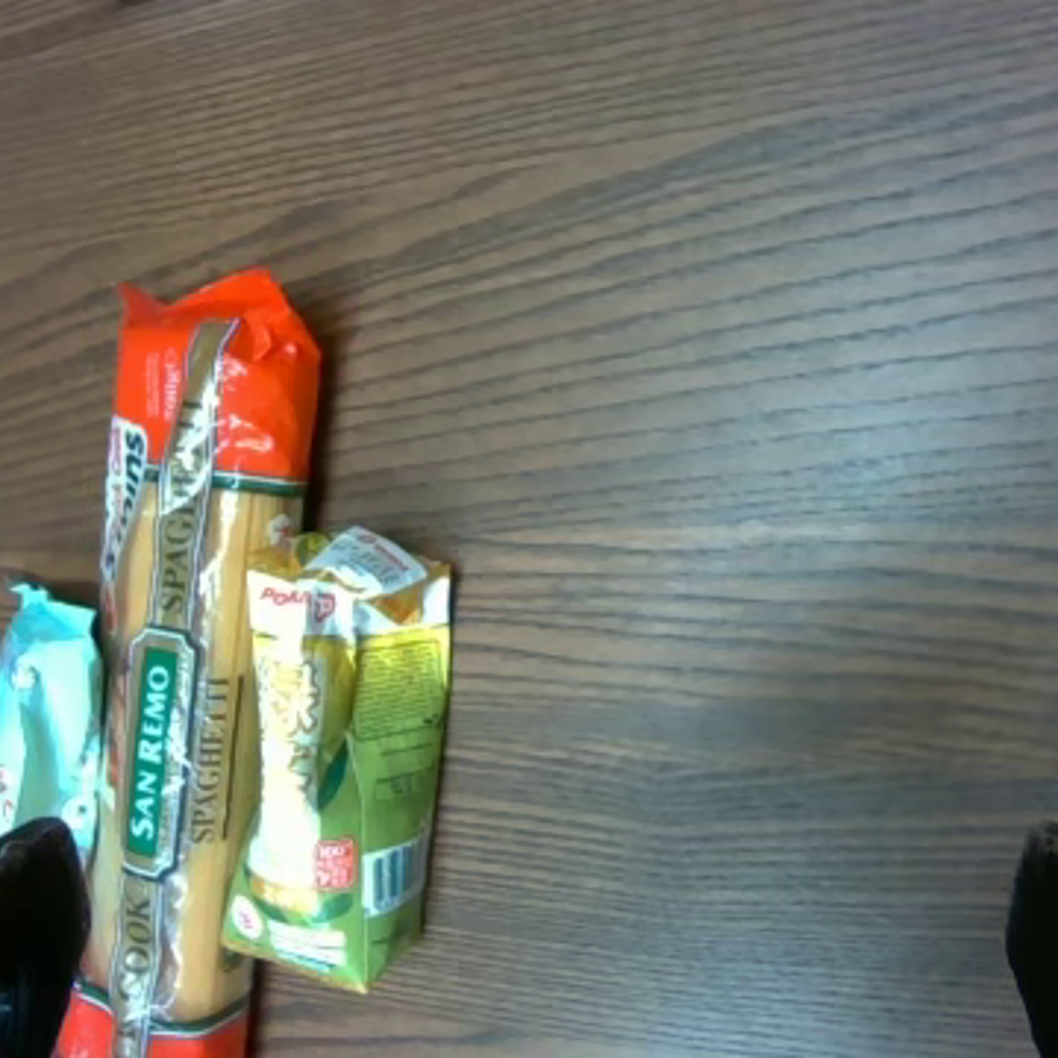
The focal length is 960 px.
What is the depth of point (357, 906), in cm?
28.4
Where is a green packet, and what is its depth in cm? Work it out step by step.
Position in the image: (348, 601)
Endpoints: (323, 981), (354, 529)
Span in the image = sqrt((354 - 323)^2 + (981 - 529)^2) = 453 px
Actual span: about 13.7 cm
Depth = focal length * actual span / span in the image = 960 * 13.7 / 453 = 29.0 cm
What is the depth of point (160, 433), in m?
0.310
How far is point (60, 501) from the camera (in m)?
0.373
